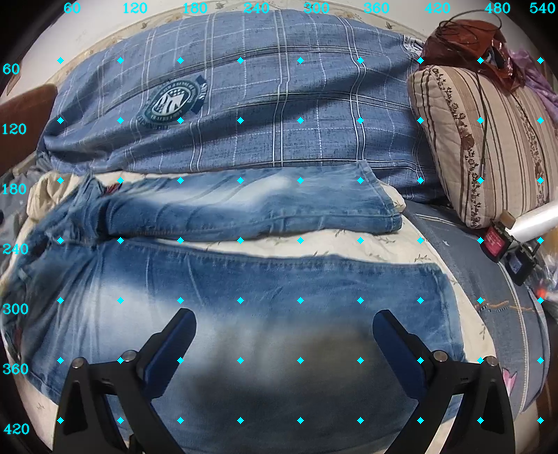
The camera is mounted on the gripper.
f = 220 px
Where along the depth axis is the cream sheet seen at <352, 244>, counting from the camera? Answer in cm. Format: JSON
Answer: {"value_cm": 22.8}
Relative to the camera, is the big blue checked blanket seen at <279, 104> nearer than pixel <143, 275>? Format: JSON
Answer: {"value": false}
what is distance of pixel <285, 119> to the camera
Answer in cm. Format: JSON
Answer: {"value_cm": 36.2}
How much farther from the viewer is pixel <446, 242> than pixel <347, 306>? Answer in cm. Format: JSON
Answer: {"value_cm": 9.8}
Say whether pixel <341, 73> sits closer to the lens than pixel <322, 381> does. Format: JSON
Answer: {"value": false}
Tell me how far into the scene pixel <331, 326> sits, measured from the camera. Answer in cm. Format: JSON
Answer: {"value_cm": 15.7}
